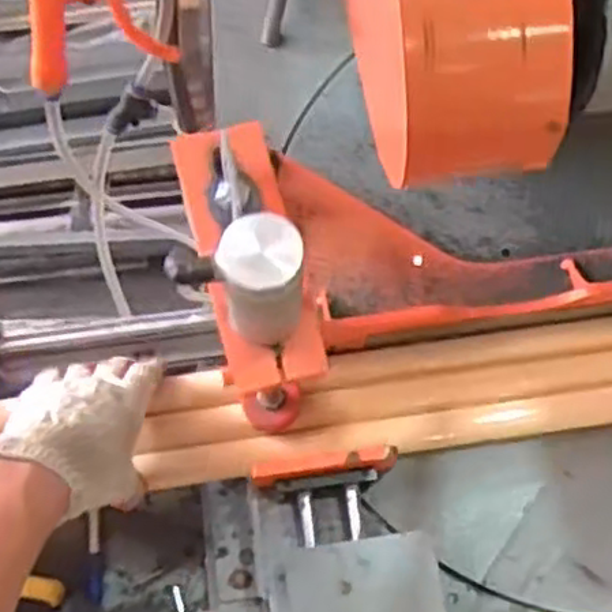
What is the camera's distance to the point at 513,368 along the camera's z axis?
2.196 feet

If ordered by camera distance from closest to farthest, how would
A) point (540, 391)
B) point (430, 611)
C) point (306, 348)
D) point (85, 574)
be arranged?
1. point (306, 348)
2. point (430, 611)
3. point (540, 391)
4. point (85, 574)

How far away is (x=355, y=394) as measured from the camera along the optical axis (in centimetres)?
65.8

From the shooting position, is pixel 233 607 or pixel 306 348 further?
pixel 233 607

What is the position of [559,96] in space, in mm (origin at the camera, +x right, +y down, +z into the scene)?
(97, -80, 334)

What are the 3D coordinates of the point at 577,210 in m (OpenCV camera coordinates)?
(0.225, -0.079, 0.727)

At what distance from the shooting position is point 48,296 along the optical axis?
5.047ft

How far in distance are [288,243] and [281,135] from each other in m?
0.394

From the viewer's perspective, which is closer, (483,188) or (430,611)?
(430,611)

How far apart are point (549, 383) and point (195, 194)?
335mm

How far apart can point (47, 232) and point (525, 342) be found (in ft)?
3.375

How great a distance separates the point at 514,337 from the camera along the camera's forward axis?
66.7 centimetres

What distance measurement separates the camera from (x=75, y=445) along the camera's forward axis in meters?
0.521

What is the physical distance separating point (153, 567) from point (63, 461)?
0.905 feet

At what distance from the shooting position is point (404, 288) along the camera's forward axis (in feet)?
2.286

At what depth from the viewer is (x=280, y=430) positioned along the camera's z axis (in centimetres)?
64.1

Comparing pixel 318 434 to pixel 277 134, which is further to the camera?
pixel 277 134

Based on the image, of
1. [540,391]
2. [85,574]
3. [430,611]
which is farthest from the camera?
[85,574]

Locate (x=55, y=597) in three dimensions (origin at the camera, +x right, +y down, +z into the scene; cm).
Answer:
(-19.6, 22.9, 69.4)

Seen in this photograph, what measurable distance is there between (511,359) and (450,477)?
0.101m

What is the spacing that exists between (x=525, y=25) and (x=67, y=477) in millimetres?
340

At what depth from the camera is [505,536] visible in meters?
0.642

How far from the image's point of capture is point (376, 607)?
0.594 metres
